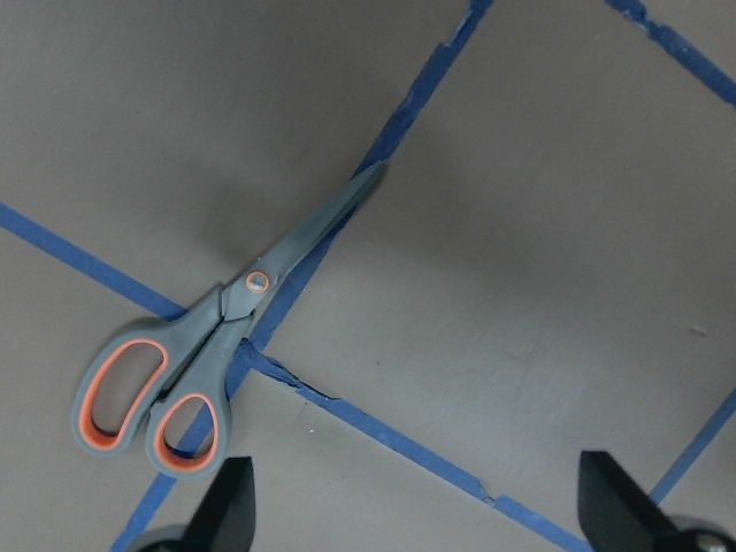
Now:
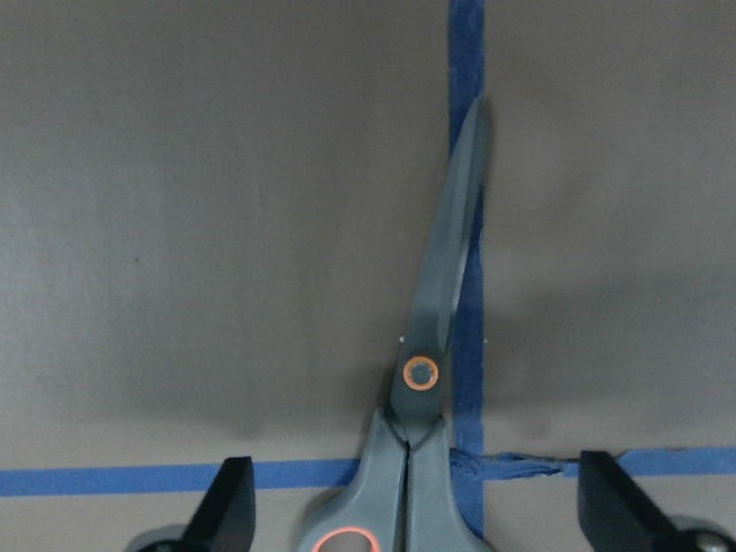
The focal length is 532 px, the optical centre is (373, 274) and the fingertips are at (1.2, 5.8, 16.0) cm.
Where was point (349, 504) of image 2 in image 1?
[165, 329]
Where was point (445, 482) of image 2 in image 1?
[230, 351]
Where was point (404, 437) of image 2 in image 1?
[224, 312]
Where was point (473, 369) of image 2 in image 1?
[286, 303]
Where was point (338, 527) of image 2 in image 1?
[150, 339]
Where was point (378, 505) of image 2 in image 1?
[183, 340]
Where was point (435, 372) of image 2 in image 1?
[265, 286]
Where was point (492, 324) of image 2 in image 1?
[314, 284]
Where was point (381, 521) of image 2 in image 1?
[178, 350]
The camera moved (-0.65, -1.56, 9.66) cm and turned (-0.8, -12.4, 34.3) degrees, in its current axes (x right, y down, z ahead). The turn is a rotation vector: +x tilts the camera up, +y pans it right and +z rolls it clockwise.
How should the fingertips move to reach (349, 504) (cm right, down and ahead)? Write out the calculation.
Same point in image 1: (165, 329)
Lens distortion: small
Corrected for the turn = (165, 329) rotated by (0.8, 12.4, -34.3) degrees = (343, 389)
Disparity in y = 389 - 504 = -115 px
Pixels from centre = 389 - 274 = 115 px
Depth = (focal length · move down - pixels from centre · move ahead) / disparity = (532 · (-1.56) - 115 · 9.66) / (-115) = (-829.92 - 1110.9) / (-115) = -1940.82 / (-115) = 16.9 cm
Right of the camera = (x - centre x) · depth / focal length = (349 - 373) · 16.9 / 532 = -0.8 cm
Down from the camera = (y - centre y) · depth / focal length = (504 - 274) · 16.9 / 532 = 7.3 cm
From the fingertips = (right, down, depth) - fingertips = (-0.8, 7.3, 16.9) - (1.2, 5.8, 16.0) = (-2.0, 1.5, 0.9) cm
If I closed now, would that point be between the fingertips? maybe
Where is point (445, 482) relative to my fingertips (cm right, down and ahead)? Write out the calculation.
Same point in image 1: (230, 351)
Lens distortion: small
Corrected for the turn = (230, 351) rotated by (0.8, 12.4, -34.3) degrees = (406, 375)
Disparity in y = 375 - 482 = -107 px
Pixels from centre = 375 - 274 = 101 px
Depth = (focal length · move down - pixels from centre · move ahead) / disparity = (532 · (-1.56) - 101 · 9.66) / (-107) = (-829.92 - 975.66) / (-107) = -1805.58 / (-107) = 16.9 cm
Right of the camera = (x - centre x) · depth / focal length = (445 - 373) · 16.9 / 532 = 2.3 cm
Down from the camera = (y - centre y) · depth / focal length = (482 - 274) · 16.9 / 532 = 6.6 cm
From the fingertips = (right, down, depth) - fingertips = (2.3, 6.6, 16.9) - (1.2, 5.8, 16.0) = (1.1, 0.8, 0.9) cm
If I closed now, would that point be between the fingertips? maybe
